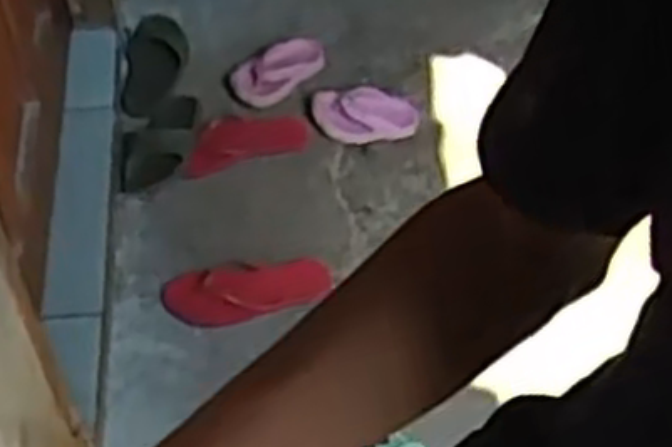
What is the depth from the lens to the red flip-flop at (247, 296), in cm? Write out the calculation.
Edge pixels: (165, 308), (332, 273)
True size across the line of sight ~ 25.7 cm
Size in the image = sqrt((332 - 165)**2 + (308 - 273)**2) = 171 px
Focal length ~ 1180 px
Distance from the camera = focal length * true size / size in the image = 1180 * 25.7 / 171 = 177.3 cm
